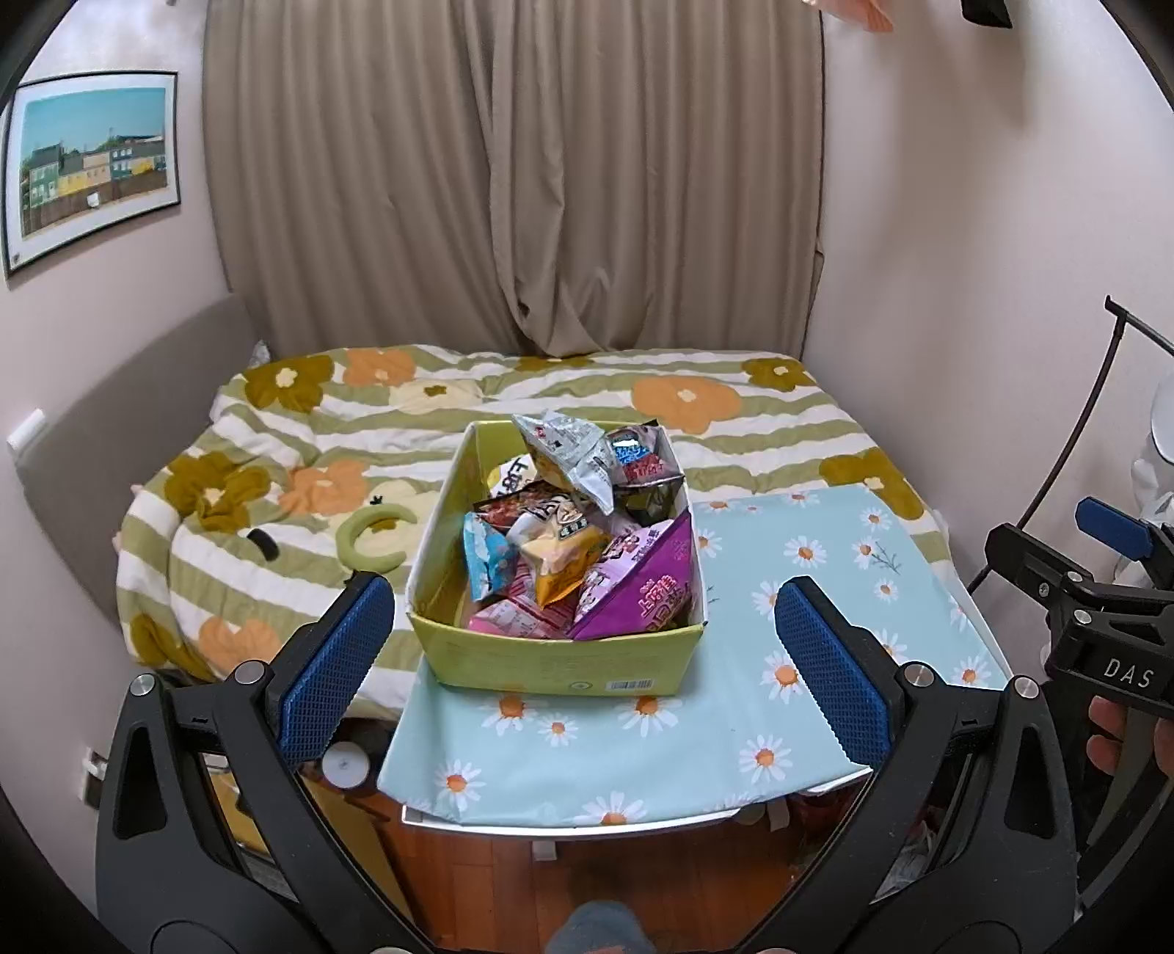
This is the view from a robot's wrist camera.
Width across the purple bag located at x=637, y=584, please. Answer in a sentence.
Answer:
Measured across, the purple bag located at x=637, y=584 comes to 3.6 inches.
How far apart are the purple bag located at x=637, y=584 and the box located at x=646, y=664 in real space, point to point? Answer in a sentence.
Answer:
In the real scene, the purple bag located at x=637, y=584 and the box located at x=646, y=664 are separated by 3.2 inches, point to point.
